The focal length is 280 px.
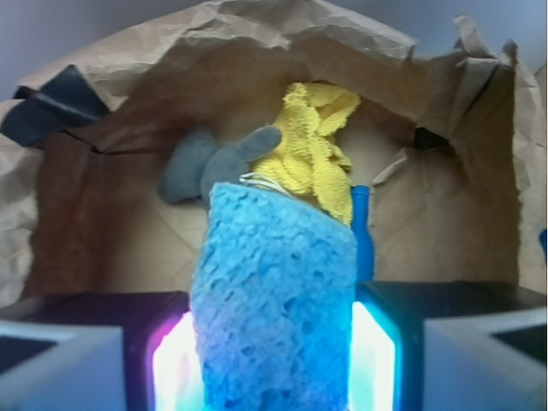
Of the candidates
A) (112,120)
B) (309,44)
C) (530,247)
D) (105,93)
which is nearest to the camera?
(530,247)

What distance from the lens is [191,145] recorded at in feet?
0.567

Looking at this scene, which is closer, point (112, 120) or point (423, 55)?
point (423, 55)

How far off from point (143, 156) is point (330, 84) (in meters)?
0.138

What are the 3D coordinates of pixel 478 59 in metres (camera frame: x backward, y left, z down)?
(-0.092, -0.078, -0.054)

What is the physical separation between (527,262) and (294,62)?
0.140m

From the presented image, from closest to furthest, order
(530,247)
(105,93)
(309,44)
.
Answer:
(530,247), (105,93), (309,44)

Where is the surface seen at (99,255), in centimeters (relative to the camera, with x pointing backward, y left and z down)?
(-19.2, 11.2, 3.2)

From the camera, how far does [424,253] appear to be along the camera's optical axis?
7.39 inches

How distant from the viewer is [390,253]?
188 millimetres

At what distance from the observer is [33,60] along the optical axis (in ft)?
0.713

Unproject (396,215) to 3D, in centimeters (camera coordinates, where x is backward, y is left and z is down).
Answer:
(-19.2, -9.3, 0.4)

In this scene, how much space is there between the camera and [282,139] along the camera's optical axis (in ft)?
0.563

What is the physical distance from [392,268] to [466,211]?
6.3cm

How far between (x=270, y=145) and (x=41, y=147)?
0.359 ft

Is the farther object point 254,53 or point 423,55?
point 254,53

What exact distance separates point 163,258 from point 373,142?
0.555ft

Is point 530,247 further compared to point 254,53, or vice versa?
point 254,53

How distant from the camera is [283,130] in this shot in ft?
0.567

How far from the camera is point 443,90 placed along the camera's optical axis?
121 mm

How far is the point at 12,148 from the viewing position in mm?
94

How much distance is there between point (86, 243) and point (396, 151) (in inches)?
8.95

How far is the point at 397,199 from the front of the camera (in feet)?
0.633
